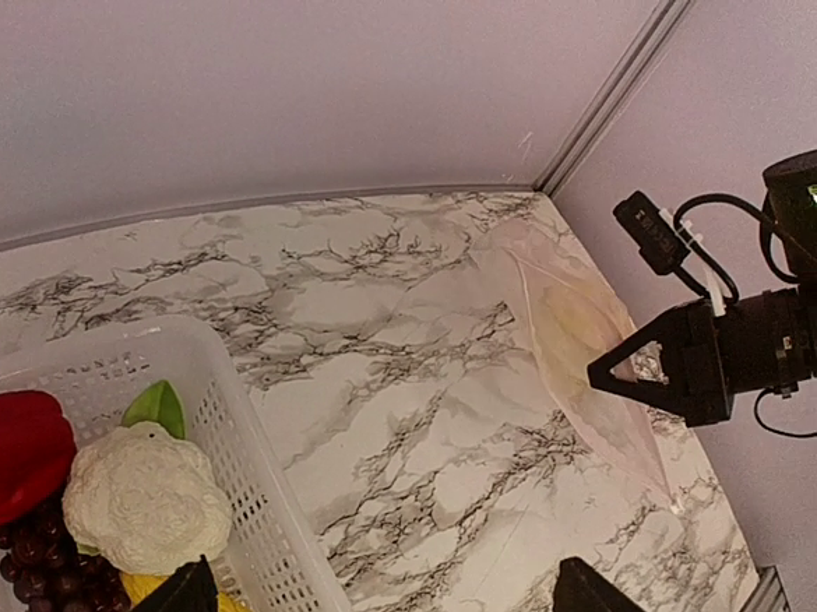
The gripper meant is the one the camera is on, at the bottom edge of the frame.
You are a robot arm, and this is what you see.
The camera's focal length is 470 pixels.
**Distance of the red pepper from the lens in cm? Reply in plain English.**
Its depth is about 21.6 cm.

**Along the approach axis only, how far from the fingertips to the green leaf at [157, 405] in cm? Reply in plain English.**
It's 20.4 cm.

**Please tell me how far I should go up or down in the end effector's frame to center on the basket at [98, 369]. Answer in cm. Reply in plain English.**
The gripper should go 4.5 cm down.

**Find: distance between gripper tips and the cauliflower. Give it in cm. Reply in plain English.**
The gap is 21.0 cm.

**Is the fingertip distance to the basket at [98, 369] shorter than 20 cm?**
no

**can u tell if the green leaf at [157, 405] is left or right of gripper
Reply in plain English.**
left

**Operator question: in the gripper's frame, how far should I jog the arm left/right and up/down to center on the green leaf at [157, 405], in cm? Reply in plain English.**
You'd move 16.2 cm left and 8.4 cm down.

